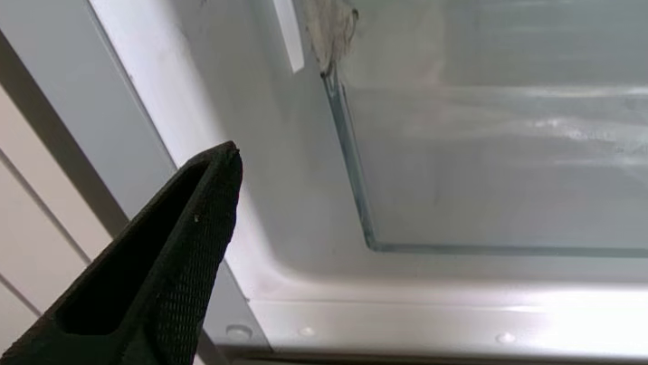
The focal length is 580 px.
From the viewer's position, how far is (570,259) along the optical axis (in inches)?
8.57

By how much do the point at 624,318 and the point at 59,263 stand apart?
236 millimetres

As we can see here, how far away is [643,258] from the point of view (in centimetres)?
21.3

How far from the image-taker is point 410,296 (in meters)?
0.226

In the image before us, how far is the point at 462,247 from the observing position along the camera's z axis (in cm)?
22.4

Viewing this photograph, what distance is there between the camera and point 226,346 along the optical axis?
0.271 metres

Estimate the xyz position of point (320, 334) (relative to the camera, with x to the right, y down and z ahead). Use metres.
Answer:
(0.000, 0.063, 0.253)

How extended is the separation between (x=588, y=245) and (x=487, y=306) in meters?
0.046

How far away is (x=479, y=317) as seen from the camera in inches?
9.05

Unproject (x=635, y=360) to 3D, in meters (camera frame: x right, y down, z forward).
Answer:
(0.133, 0.076, 0.236)

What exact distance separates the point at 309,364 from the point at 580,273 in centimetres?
12.8

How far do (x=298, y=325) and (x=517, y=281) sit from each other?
0.300 feet

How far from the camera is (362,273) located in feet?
0.751

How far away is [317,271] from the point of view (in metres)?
0.229

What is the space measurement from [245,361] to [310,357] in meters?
0.030

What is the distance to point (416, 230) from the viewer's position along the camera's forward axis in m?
0.227

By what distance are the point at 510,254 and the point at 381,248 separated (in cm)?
5.1

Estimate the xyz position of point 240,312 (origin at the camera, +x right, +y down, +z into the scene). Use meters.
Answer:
(-0.032, 0.052, 0.247)
